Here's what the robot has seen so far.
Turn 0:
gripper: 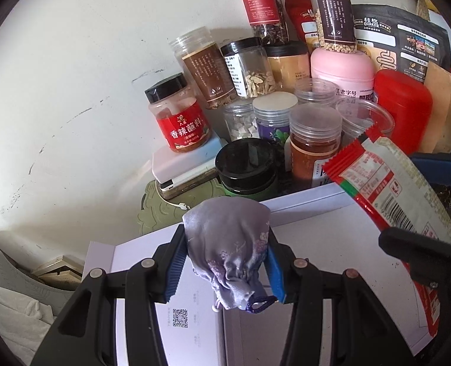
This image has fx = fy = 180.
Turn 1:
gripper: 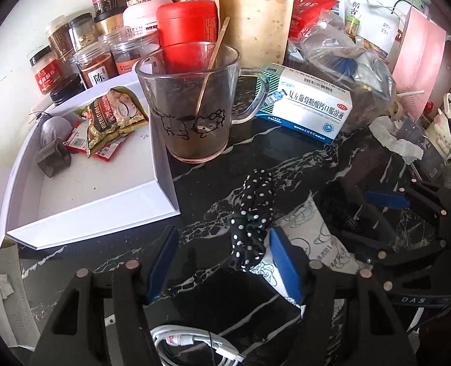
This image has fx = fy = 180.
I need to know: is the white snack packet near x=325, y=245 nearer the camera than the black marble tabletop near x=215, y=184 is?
Yes
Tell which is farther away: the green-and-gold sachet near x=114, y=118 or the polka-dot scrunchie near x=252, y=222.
The green-and-gold sachet
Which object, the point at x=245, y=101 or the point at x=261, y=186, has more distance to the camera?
The point at x=245, y=101
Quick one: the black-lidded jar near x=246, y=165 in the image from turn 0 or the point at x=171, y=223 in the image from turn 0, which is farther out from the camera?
The point at x=171, y=223 in the image from turn 0
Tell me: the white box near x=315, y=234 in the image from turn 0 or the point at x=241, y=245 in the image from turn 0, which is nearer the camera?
The point at x=241, y=245 in the image from turn 0
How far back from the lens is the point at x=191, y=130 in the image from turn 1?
14.7 cm
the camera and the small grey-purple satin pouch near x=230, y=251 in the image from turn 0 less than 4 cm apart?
No
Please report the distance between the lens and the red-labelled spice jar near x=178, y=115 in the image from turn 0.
22.1 cm
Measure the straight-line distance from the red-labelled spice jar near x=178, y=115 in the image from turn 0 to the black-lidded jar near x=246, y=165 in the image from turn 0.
11.2 cm
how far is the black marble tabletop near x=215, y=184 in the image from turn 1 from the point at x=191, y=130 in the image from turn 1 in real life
6.2 cm
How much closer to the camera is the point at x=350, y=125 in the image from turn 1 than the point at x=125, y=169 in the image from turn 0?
9.1 cm
